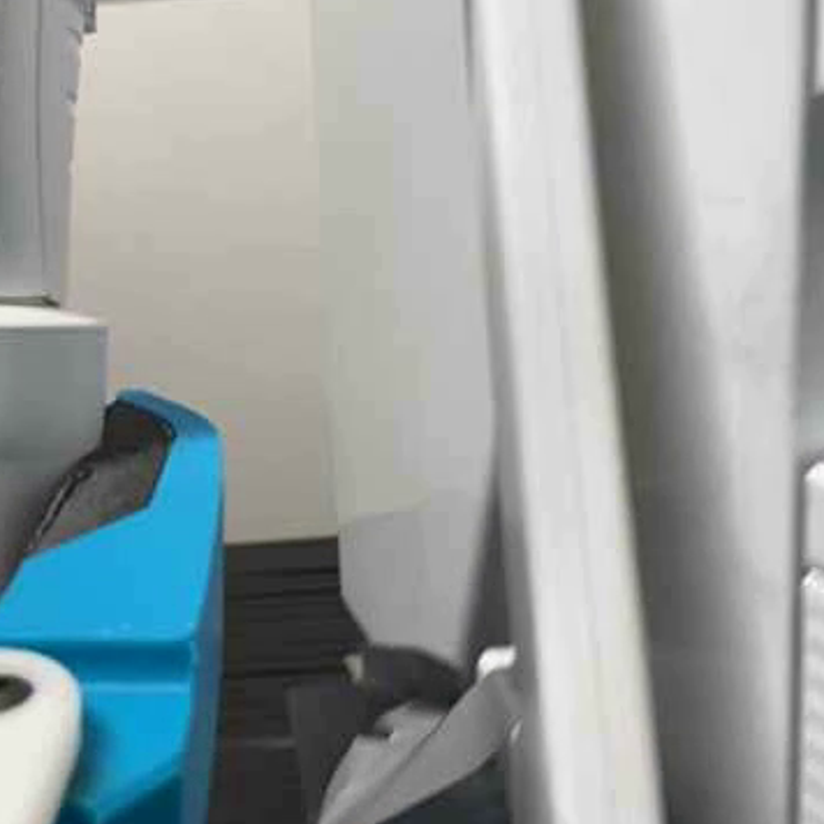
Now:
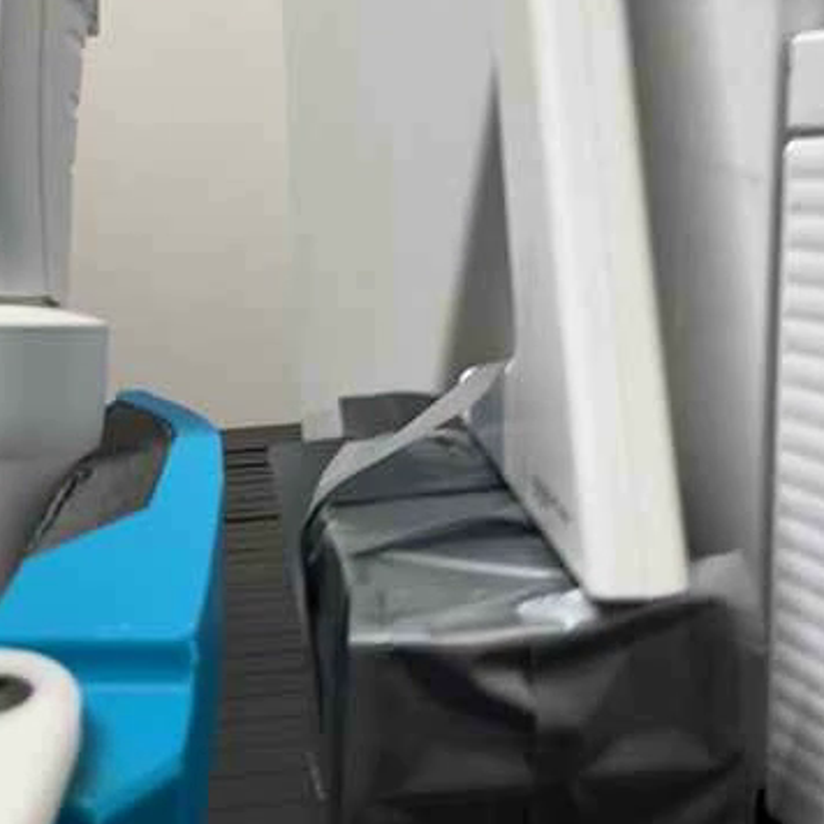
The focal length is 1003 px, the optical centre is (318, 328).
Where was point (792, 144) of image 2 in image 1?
[810, 580]
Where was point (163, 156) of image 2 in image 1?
[212, 244]
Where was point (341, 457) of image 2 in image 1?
[348, 769]
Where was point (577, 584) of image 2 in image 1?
out of view
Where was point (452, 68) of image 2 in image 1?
[470, 327]
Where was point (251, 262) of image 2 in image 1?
[299, 348]
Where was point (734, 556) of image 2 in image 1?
out of view
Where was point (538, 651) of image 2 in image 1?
out of view
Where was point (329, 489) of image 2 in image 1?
out of view
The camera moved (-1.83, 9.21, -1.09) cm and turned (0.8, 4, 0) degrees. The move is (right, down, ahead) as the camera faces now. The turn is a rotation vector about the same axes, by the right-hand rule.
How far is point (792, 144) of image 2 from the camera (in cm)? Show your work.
Same point in image 1: (810, 580)
Lens distortion: small
Without the rotation = (810, 580) rotated by (-0.8, -4, 0) degrees = (727, 587)
Shift in y = 587 − 144 = 443 px
Pixels from centre = 587 − 328 = 259 px
Depth = (focal length × move down − pixels from centre × move ahead) ÷ shift = (1003 × 9.21 − 259 × (-1.09)) ÷ 443 = (9237.63 − (-282.31)) ÷ 443 = 9519.94 ÷ 443 = 21.5 cm
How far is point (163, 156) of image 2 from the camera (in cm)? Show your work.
Same point in image 1: (212, 244)
Lens distortion: small
Without the rotation = (212, 244) rotated by (-0.8, -4, 0) degrees = (141, 257)
Shift in y = 257 − 156 = 101 px
Pixels from centre = 257 − 328 = -71 px
Depth = (focal length × move down − pixels from centre × move ahead) ÷ shift = (1003 × 9.21 − (-71) × (-1.09)) ÷ 101 = (9237.63 − 77.39) ÷ 101 = 9160.24 ÷ 101 = 90.7 cm
